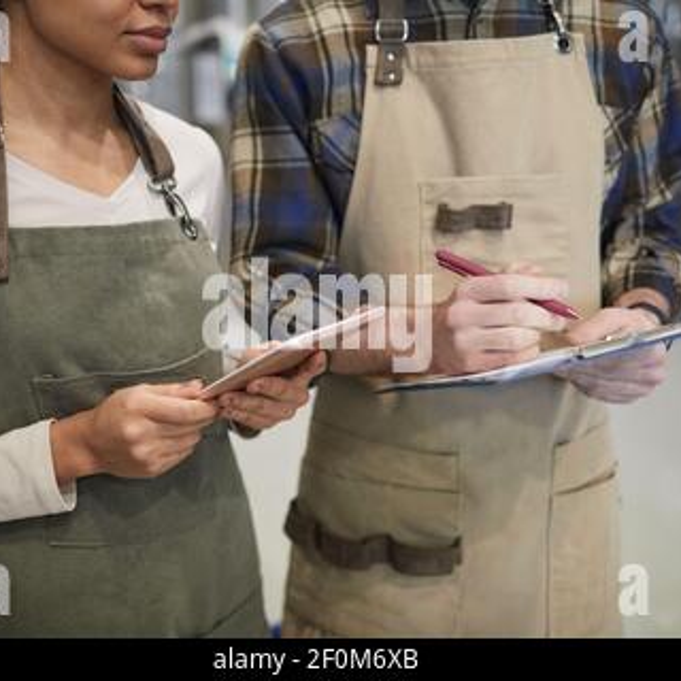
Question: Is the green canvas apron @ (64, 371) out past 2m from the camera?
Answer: No.

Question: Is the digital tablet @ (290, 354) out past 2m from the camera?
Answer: No.

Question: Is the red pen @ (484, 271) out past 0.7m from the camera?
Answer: Yes.

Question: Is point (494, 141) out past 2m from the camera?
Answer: No.

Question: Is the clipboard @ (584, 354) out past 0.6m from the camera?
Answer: Yes.

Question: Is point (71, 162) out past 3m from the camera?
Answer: No.

